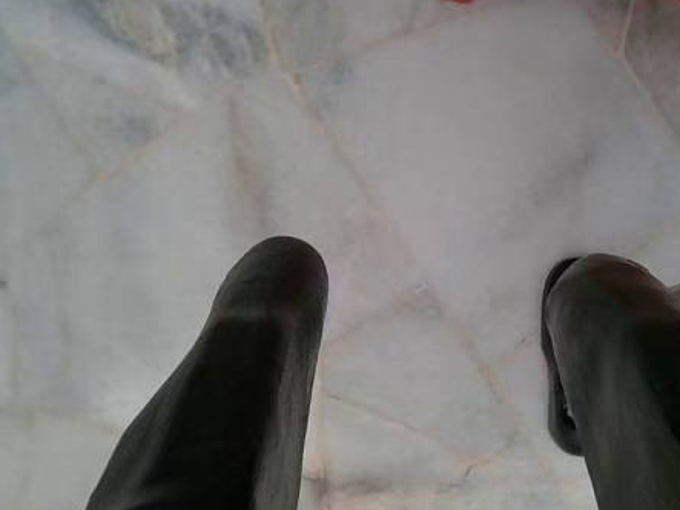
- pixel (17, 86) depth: 762 mm
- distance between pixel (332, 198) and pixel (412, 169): 91 mm
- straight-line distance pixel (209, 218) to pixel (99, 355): 208 mm
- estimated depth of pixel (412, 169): 648 mm
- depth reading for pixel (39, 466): 764 mm
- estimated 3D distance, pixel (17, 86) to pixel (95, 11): 130 mm
